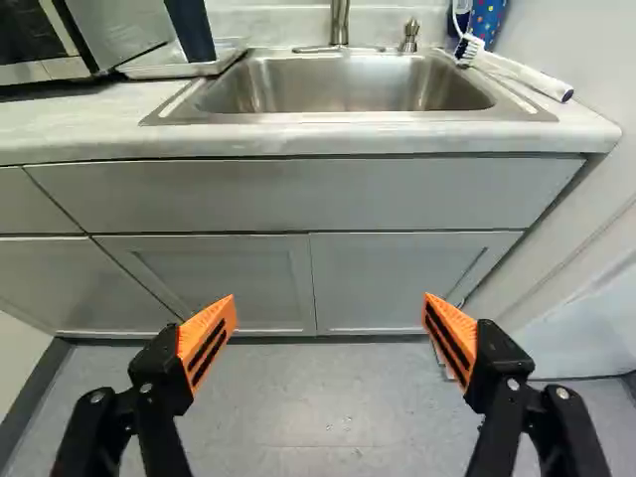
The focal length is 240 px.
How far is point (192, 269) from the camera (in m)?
0.58
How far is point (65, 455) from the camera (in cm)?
7.8
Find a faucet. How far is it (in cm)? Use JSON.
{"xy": [339, 37], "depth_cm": 60.6}
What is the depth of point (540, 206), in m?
0.43
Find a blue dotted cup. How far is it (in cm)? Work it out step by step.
Pixel: (487, 15)
Edge pixels: (470, 19), (501, 25)
Apparent span = √((501 - 470)² + (25 - 19)²) = 32 px
True span ≈ 7.4 cm
Depth = focal length × true span / apparent span = 240 × 7.4 / 32 = 55.5 cm
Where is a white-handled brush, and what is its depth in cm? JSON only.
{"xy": [471, 54], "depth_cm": 50.2}
